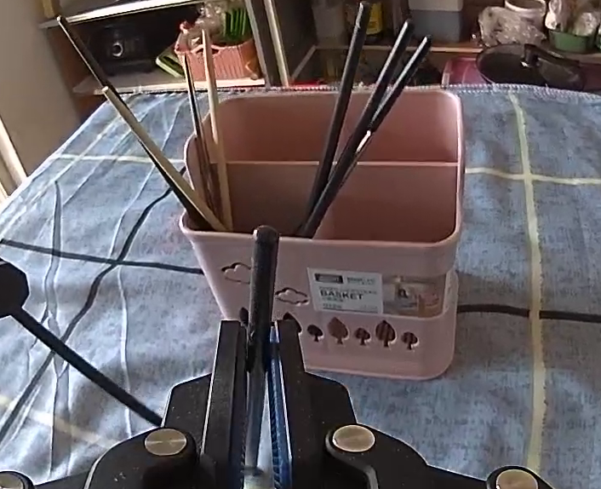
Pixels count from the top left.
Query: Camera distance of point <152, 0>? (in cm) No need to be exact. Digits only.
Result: 123
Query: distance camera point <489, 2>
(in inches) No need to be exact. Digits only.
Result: 56
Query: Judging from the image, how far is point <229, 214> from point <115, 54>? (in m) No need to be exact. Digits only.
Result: 1.47
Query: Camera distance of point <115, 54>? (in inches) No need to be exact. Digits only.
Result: 60
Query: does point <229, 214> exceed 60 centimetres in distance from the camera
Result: No.
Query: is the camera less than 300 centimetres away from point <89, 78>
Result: Yes.
